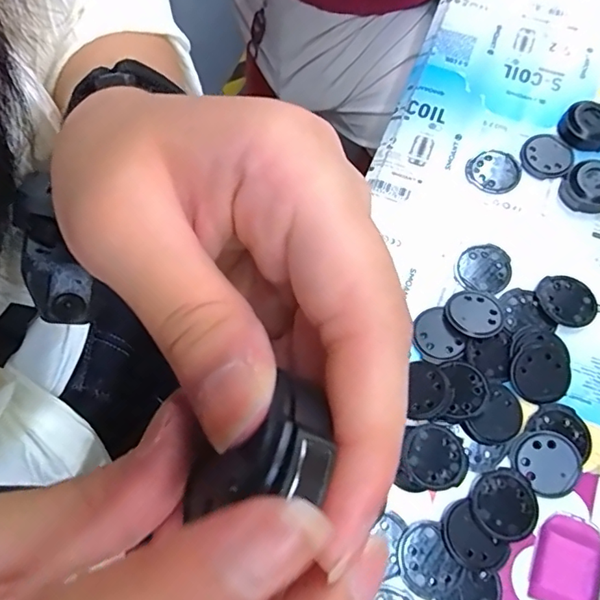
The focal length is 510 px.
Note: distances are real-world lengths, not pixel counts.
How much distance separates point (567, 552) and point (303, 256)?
0.221m

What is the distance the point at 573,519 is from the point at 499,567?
0.136 ft

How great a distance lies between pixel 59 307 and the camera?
19.0cm

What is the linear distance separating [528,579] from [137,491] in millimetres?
206

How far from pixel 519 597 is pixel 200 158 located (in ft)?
0.762

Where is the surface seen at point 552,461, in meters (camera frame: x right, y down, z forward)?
(0.118, 0.075, 0.238)

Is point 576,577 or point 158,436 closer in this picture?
point 158,436

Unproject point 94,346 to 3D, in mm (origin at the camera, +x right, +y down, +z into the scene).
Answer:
(-128, 29, 318)

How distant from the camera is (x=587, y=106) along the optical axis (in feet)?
0.992

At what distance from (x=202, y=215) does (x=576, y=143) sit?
280mm

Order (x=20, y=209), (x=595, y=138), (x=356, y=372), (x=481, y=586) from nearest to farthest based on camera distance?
(x=356, y=372) → (x=20, y=209) → (x=481, y=586) → (x=595, y=138)

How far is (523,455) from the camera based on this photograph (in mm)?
239

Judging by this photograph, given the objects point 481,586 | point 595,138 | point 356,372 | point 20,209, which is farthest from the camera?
point 595,138

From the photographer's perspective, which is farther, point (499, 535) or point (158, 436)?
point (499, 535)

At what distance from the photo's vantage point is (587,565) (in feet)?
0.743

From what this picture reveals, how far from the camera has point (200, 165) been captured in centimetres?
9.4

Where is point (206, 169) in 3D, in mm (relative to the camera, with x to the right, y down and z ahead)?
(-17, -24, 94)

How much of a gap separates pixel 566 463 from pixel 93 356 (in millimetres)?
267

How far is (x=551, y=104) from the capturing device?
0.326 m

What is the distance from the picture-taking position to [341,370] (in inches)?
3.10

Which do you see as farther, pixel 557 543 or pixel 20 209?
pixel 557 543

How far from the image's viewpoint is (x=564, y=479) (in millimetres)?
236

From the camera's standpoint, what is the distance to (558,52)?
33.5 centimetres
